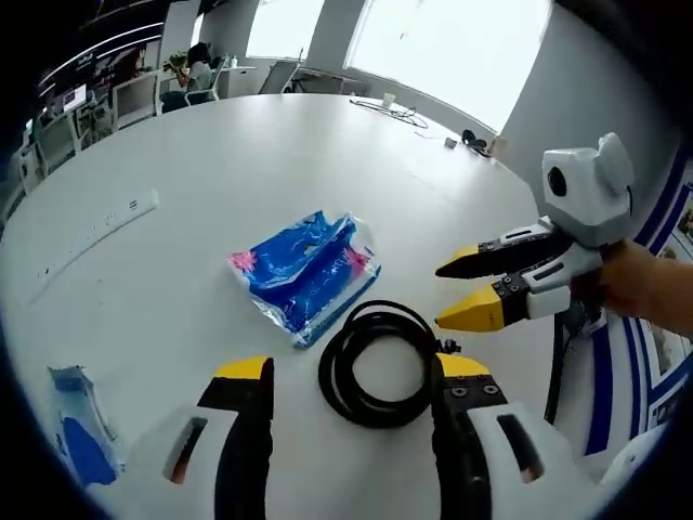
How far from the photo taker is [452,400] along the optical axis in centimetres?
6.8

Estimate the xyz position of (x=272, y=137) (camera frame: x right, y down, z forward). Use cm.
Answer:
(-17.6, -26.5, 42.7)

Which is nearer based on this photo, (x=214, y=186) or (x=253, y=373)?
(x=253, y=373)

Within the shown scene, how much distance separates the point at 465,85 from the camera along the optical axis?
1.370 meters

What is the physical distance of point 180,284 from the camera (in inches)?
6.83

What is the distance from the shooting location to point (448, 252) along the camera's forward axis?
1.040 feet

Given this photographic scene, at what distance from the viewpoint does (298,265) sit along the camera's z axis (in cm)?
19.6

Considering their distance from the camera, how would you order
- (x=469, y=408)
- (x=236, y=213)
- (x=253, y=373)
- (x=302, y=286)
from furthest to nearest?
(x=236, y=213), (x=302, y=286), (x=253, y=373), (x=469, y=408)

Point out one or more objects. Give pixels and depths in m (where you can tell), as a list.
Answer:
- long white strip (97, 228)
- white round table (217, 152): 0.340 m
- small blue packet (81, 439)
- blue tissue pack (306, 271): 0.198 m

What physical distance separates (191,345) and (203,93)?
2.612 m

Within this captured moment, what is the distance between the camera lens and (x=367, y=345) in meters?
0.193

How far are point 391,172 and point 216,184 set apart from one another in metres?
0.332

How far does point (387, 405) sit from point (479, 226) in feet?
1.265

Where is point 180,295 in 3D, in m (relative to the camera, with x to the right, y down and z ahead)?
(-0.161, 0.034, 0.167)

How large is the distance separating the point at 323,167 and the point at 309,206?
0.124 meters

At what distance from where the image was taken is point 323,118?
604 mm

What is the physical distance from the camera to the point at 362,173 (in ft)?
1.325

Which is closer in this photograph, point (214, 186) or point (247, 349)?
point (247, 349)
